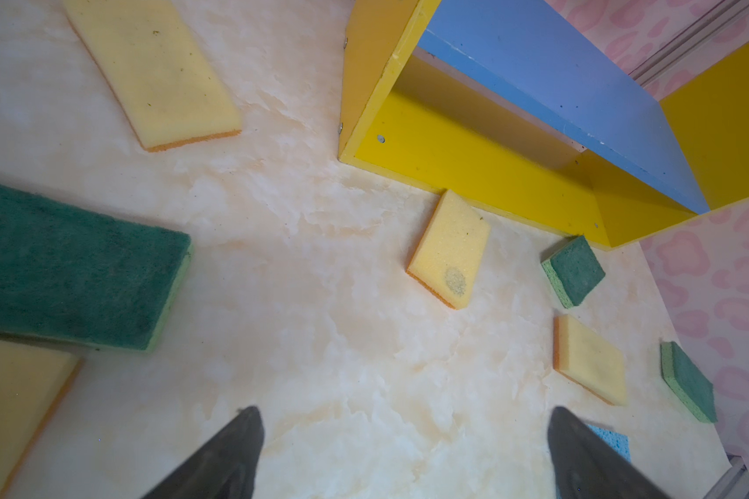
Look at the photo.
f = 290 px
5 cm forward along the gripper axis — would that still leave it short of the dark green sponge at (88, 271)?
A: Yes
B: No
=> A: Yes
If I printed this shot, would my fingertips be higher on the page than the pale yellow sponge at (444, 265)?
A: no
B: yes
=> A: no
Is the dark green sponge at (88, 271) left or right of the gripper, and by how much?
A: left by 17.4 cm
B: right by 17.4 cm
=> A: left by 17.4 cm
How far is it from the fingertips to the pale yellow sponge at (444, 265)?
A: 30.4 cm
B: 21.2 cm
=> B: 21.2 cm
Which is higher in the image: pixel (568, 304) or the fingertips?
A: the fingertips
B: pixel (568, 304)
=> B: pixel (568, 304)
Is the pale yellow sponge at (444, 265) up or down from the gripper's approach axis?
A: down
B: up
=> A: down
